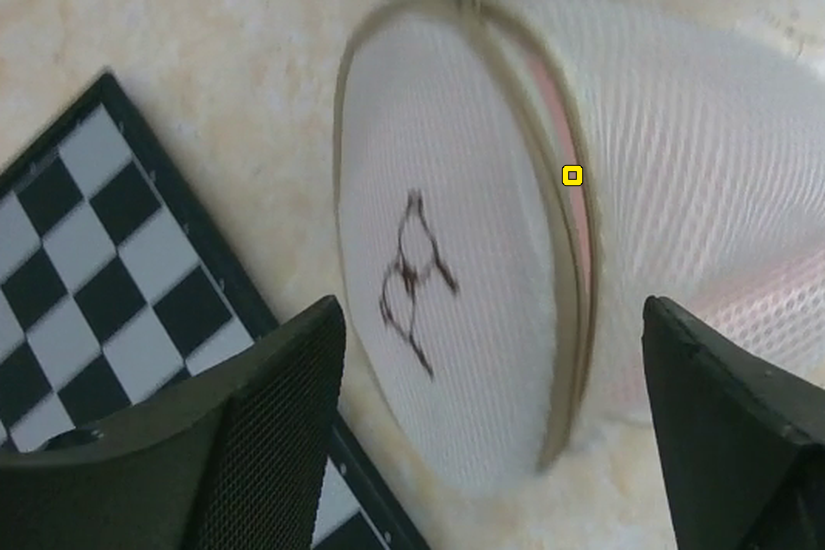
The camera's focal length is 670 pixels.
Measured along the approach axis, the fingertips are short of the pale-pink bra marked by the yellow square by 1 in.
